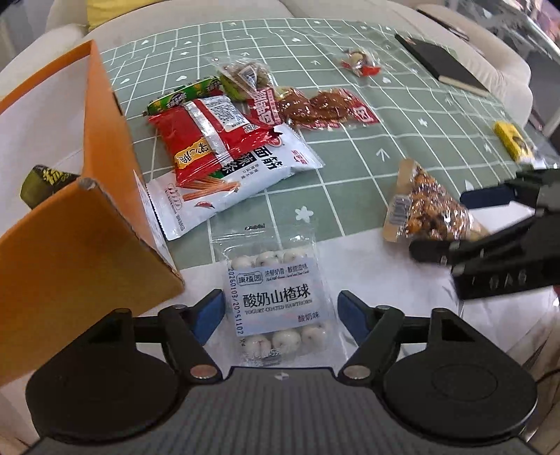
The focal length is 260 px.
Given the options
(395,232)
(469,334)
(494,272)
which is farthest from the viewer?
(395,232)

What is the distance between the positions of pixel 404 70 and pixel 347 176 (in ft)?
0.942

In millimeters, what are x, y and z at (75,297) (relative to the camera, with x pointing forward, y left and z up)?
(94, 100, -31)

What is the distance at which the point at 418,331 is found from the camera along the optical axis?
0.082 meters

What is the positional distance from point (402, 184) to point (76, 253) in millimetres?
211

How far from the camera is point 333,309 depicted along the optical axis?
0.160 m

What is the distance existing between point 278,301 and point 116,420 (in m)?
0.110

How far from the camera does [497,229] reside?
0.200 metres

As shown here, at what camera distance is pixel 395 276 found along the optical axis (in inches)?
6.85

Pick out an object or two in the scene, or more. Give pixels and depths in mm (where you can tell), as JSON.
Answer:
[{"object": "clear hawthorn-ball packet", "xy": [276, 298]}, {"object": "orange cardboard box", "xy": [70, 228], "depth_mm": 68}, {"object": "red packet", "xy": [207, 139], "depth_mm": 185}, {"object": "dark green packet", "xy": [43, 182]}, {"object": "box wall", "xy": [102, 182], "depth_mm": 70}, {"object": "white packet", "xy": [224, 182], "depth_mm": 185}]

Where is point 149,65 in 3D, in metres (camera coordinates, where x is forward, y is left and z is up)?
(0.313, 0.209, 0.267)

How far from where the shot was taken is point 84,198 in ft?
0.211

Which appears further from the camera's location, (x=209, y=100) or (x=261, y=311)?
(x=209, y=100)

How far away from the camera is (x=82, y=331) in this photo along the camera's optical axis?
121 millimetres

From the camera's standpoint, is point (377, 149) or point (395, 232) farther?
point (377, 149)

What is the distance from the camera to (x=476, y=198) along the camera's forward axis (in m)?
0.179

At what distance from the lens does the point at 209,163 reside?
0.187 meters

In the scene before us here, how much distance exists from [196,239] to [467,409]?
0.179 m
